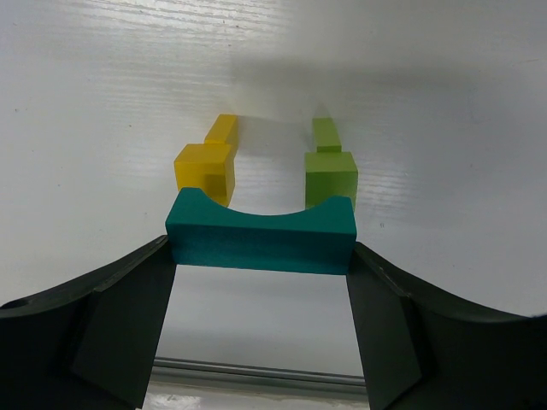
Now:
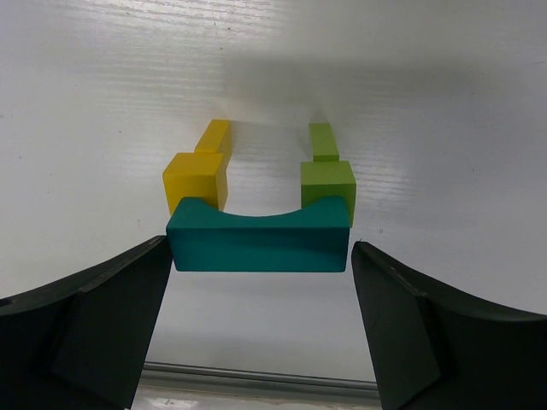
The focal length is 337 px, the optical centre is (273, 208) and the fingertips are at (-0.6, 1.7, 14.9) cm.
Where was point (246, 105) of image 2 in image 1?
[253, 100]
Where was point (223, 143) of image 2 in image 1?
[231, 135]
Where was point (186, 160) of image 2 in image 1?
[196, 150]
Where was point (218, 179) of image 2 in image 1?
[226, 169]
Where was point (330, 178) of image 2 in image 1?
[333, 167]
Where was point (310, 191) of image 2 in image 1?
[314, 181]
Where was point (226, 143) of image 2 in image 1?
[233, 135]
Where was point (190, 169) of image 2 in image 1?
[200, 158]
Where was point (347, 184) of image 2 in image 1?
[349, 171]
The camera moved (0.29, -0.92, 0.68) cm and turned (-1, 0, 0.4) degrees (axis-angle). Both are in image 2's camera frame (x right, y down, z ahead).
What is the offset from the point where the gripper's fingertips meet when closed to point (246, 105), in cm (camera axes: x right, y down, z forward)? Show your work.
Match in image 1: (253, 100)
Lens distortion: small
Without the rotation = (253, 100) rotated by (1, 0, -0.4) degrees = (252, 94)
Shift in y = 94 - 105 = -11 px
Pixels from centre = 94 - 208 = -114 px
Depth = (focal length × move down - pixels from centre × move ahead) / shift = (337 × (-0.92) - (-114) × 0.68) / (-11) = (-310.04 - (-77.52)) / (-11) = -232.52 / (-11) = 21.1 cm
Right of the camera = (x - centre x) × depth / focal length = (246 - 273) × 21.1 / 337 = -1.7 cm
Down from the camera = (y - centre y) × depth / focal length = (105 - 208) × 21.1 / 337 = -6.4 cm
From the fingertips = (right, down, depth) - fingertips = (-1.7, -6.4, 21.1) - (-0.6, 1.7, 14.9) = (-1.1, -8.1, 6.2) cm
Is that point where the fingertips would close? no
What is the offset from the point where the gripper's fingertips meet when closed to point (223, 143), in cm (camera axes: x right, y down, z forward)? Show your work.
Match in image 1: (231, 135)
Lens distortion: small
Without the rotation = (231, 135) rotated by (1, 0, -0.4) degrees = (230, 129)
Shift in y = 129 - 143 = -14 px
Pixels from centre = 129 - 208 = -79 px
Depth = (focal length × move down - pixels from centre × move ahead) / shift = (337 × (-0.92) - (-79) × 0.68) / (-14) = (-310.04 - (-53.72)) / (-14) = -256.32 / (-14) = 18.3 cm
Right of the camera = (x - centre x) × depth / focal length = (223 - 273) × 18.3 / 337 = -2.7 cm
Down from the camera = (y - centre y) × depth / focal length = (143 - 208) × 18.3 / 337 = -3.5 cm
From the fingertips = (right, down, depth) - fingertips = (-2.7, -3.5, 18.3) - (-0.6, 1.7, 14.9) = (-2.1, -5.2, 3.4) cm
Is that point where the fingertips would close? no
